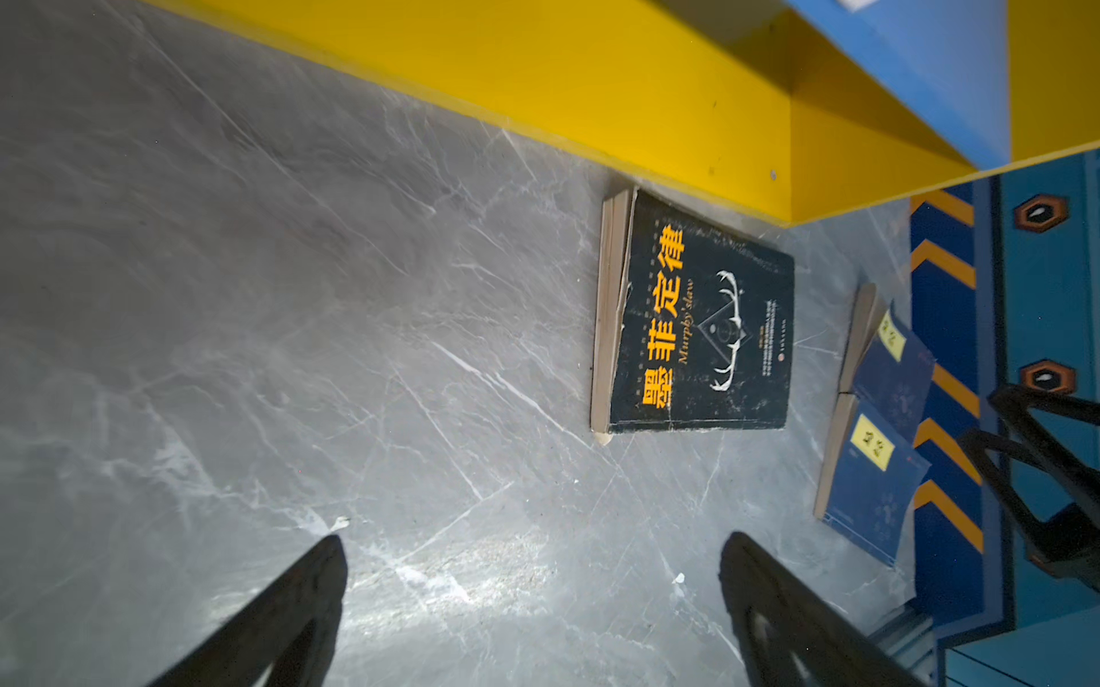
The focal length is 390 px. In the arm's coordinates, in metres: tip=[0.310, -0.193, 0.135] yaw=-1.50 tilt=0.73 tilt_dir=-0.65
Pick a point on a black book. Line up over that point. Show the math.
Black book: pixel (696, 289)
Going straight down, the gripper lands at: (412, 455)
Offset right in the image: about 0.201 m
Offset up in the image: about 0.094 m
Image right, in the arm's axes = (cos(yaw), sin(yaw)) = (cos(-1.50), sin(-1.50)) = (0.071, -0.997)
Image up, in the arm's axes = (-sin(yaw), cos(yaw)) = (0.997, 0.071)
Move = offset right * image right + offset up * image up = 0.201 * (0.071, -0.997) + 0.094 * (0.997, 0.071) = (0.108, -0.194) m
Target = tip + move = (0.310, -0.193) + (0.108, -0.194) = (0.418, -0.387) m
Distance to move = sqrt(0.108^2 + (-0.194)^2) = 0.222 m
Lined up before the move (within 0.02 m)? 0.222 >= 0.02, so no
